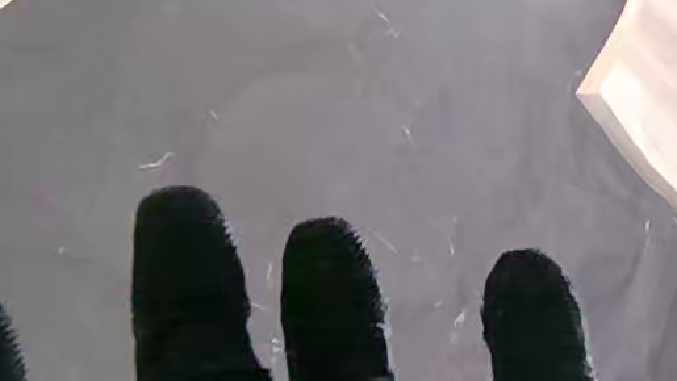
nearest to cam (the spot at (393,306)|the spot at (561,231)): spot at (393,306)
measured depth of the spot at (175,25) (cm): 60.6
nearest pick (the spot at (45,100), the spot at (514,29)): spot at (45,100)
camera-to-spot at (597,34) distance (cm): 86.6
